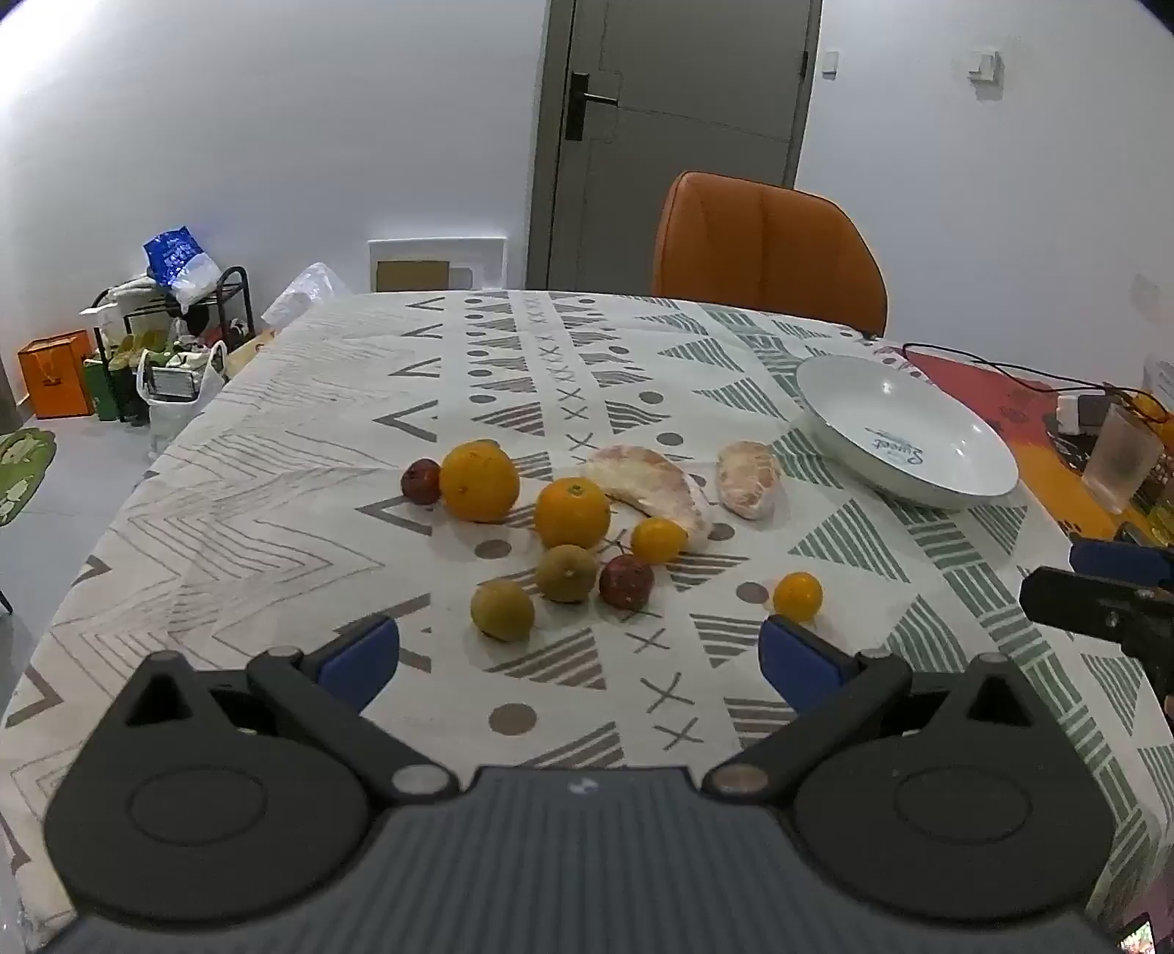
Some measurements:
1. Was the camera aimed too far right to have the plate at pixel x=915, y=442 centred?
no
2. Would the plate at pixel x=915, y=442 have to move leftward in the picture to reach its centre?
yes
